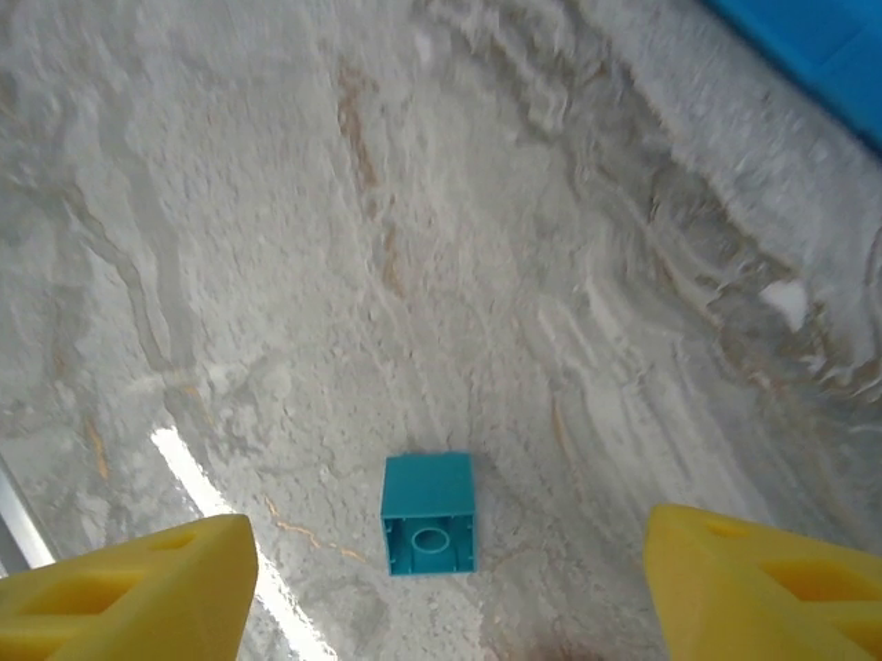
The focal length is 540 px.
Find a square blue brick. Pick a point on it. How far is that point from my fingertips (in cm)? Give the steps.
Where the fingertips would meet: pixel (449, 534), depth: about 9.3 cm
Square blue brick: pixel (427, 512), depth: about 17.6 cm
Ahead = object depth - fingertip depth = 17.6 - 9.3 = 8.3 cm
Right of the fingertips: about -0.6 cm
Down from the fingertips: about 2.4 cm
Straight-line distance = sqrt(ahead^2 + right^2 + down^2) = sqrt(8.3^2 + (-0.6)^2 + 2.4^2) = 8.7 cm
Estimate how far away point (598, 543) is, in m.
0.20
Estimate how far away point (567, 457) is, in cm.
21.1
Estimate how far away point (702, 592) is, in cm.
7.5
